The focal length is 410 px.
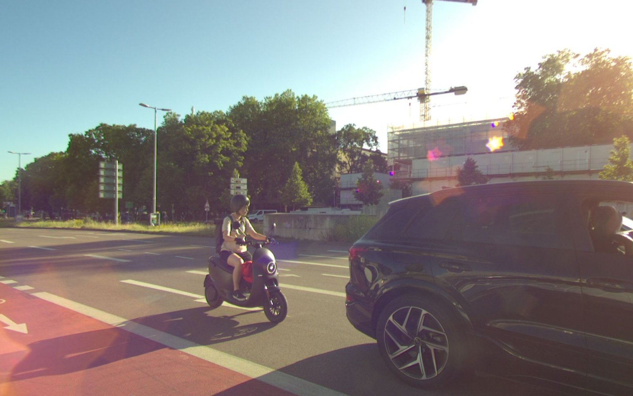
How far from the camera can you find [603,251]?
2.74 m

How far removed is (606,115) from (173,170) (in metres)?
55.9

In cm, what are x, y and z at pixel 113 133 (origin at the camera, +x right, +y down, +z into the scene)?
(-3756, -1161, 7559)

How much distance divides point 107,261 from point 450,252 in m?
11.8

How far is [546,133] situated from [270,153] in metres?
43.9

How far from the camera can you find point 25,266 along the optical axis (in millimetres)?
11302

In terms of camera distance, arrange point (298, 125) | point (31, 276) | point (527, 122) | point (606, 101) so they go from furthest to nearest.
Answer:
1. point (298, 125)
2. point (527, 122)
3. point (606, 101)
4. point (31, 276)

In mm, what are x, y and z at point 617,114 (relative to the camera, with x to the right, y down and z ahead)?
(33867, -9130, 46433)

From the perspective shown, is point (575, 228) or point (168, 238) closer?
point (575, 228)

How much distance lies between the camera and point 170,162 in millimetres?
62956

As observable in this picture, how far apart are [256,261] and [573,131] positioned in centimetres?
5491

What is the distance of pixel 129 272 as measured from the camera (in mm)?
9795

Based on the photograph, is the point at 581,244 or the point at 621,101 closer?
the point at 581,244

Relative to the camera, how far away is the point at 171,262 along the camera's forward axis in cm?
1178

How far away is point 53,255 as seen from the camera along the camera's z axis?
46.2ft

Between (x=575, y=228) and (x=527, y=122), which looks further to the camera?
(x=527, y=122)

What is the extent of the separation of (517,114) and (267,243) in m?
64.0

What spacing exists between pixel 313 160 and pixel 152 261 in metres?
67.7

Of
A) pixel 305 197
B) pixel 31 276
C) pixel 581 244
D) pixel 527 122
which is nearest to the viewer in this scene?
pixel 581 244

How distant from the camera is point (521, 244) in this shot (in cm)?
297

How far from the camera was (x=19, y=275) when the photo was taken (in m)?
9.75

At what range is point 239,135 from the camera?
6803 cm

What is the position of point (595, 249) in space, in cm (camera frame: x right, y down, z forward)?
(182, 33, 268)
